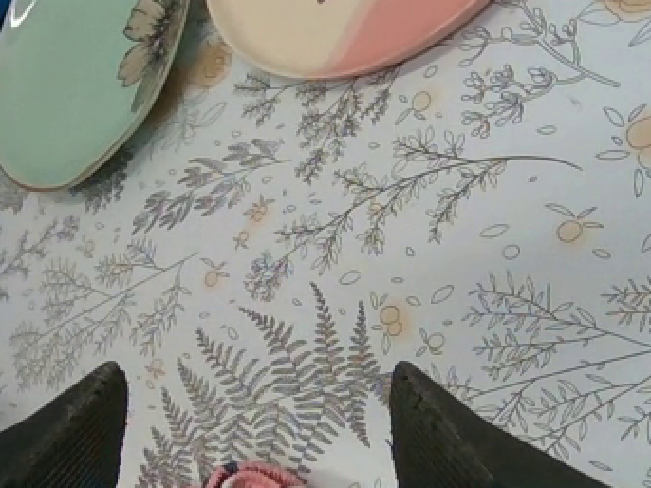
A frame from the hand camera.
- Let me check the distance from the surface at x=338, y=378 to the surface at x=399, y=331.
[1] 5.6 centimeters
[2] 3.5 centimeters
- 2
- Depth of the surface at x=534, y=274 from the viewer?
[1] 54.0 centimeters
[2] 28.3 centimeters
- 2
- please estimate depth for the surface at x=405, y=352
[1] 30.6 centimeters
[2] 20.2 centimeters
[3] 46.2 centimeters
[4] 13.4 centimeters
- 1
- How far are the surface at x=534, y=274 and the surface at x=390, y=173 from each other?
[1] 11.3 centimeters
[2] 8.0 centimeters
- 2
